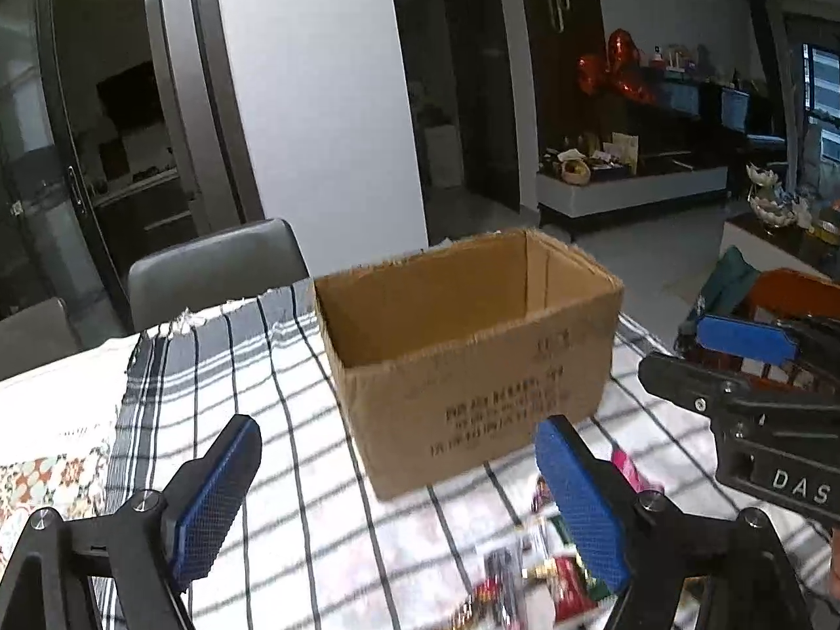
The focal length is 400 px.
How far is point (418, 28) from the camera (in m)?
2.976
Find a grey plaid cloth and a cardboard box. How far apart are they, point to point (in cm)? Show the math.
Grey plaid cloth: pixel (324, 595), depth ≈ 25.3 cm
Cardboard box: pixel (455, 346), depth ≈ 25.5 cm
Gap across the image ≈ 21.9 cm
Depth gap = 25.5 - 25.3 = 0.2 cm
Straight-line distance = sqrt(gap across the image^2 + depth gap^2) = sqrt(21.9^2 + 0.2^2) = 21.9 cm
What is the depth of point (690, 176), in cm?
236.3
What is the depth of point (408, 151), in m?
1.420
